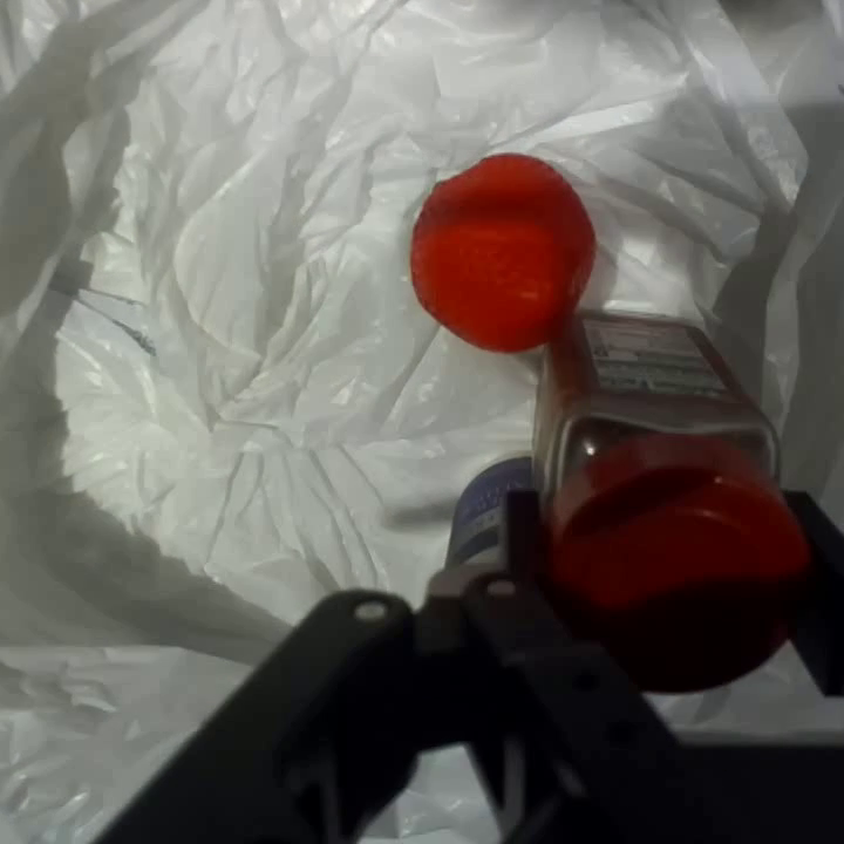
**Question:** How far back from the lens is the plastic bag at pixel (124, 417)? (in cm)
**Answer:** The depth is 24.0 cm.

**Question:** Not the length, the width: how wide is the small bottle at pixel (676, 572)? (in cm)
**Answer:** That'd be about 3.7 cm.

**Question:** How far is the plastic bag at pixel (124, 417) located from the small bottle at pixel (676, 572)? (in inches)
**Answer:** Approximately 6.7 in.

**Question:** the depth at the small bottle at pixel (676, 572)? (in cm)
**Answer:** It's roughly 13.4 cm from the lens.

